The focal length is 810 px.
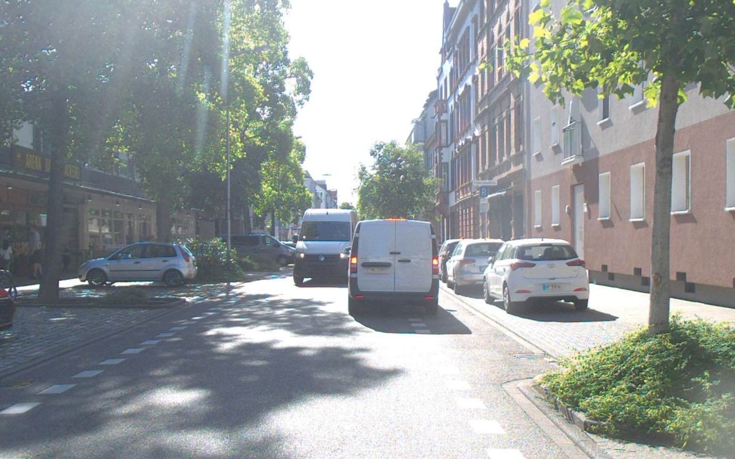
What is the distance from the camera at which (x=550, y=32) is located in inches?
258

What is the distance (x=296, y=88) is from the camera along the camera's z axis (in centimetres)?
5975

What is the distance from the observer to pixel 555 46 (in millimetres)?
7575

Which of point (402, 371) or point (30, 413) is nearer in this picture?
point (30, 413)

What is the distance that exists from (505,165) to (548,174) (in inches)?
387

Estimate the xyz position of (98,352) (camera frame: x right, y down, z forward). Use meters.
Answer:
(-3.89, 1.70, 11.71)

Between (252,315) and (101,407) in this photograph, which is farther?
(252,315)

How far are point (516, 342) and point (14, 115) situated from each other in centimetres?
1333

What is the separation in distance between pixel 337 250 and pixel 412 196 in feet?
89.7

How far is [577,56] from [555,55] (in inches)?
49.0

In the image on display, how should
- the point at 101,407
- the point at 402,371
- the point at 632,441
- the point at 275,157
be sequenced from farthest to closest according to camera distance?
1. the point at 275,157
2. the point at 402,371
3. the point at 101,407
4. the point at 632,441

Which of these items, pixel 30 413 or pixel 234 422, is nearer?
pixel 234 422

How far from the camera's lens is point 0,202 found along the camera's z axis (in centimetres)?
3146

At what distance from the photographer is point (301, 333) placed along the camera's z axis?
43.5 ft

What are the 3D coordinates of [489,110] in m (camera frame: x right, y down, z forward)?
(6.77, -6.26, 44.52)

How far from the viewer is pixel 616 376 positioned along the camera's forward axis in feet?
23.2

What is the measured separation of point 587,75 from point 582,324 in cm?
731

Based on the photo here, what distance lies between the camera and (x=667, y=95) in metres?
6.84

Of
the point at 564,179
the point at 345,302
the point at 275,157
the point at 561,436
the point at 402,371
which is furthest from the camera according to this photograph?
the point at 275,157

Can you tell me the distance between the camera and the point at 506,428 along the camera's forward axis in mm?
6734

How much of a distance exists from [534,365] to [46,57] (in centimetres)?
1230

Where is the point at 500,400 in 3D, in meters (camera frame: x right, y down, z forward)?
(1.32, 1.61, 7.93)

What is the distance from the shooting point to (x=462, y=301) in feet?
67.1
